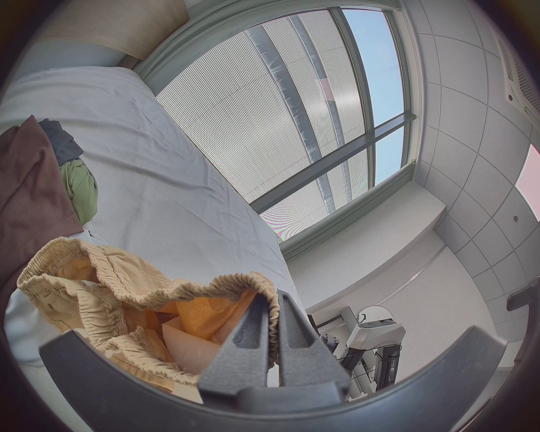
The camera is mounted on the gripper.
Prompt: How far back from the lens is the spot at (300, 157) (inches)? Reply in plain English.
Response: The spot at (300, 157) appears at a camera distance of 55 inches.

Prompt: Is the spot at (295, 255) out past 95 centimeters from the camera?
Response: yes

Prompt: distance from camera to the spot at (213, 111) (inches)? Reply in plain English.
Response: The spot at (213, 111) has a depth from the camera of 35 inches.

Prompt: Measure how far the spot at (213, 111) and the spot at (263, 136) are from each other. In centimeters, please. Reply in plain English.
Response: The distance of the spot at (213, 111) from the spot at (263, 136) is about 46 centimeters.

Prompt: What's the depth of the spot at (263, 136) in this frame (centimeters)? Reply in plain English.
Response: Along the camera's viewing axis, the spot at (263, 136) is 115 centimeters out.

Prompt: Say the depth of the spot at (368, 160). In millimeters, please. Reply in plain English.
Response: The camera is separated from the spot at (368, 160) by 1594 millimeters.

